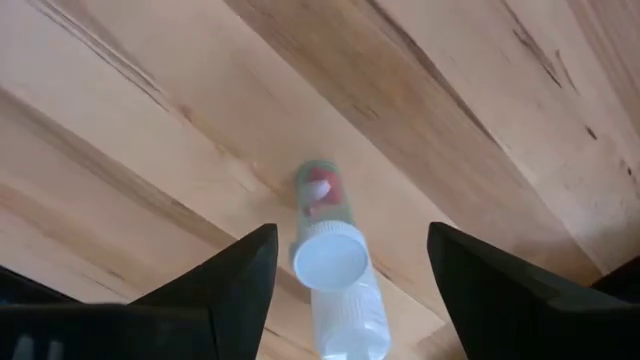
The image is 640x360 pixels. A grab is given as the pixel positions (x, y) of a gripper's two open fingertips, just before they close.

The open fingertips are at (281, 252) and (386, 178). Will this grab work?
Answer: Yes

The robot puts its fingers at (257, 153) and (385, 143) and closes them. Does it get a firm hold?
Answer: No

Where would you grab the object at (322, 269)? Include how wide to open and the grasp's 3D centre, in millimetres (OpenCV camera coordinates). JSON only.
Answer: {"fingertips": [[267, 217], [384, 208]], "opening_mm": 47, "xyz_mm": [-1, 14, 132]}

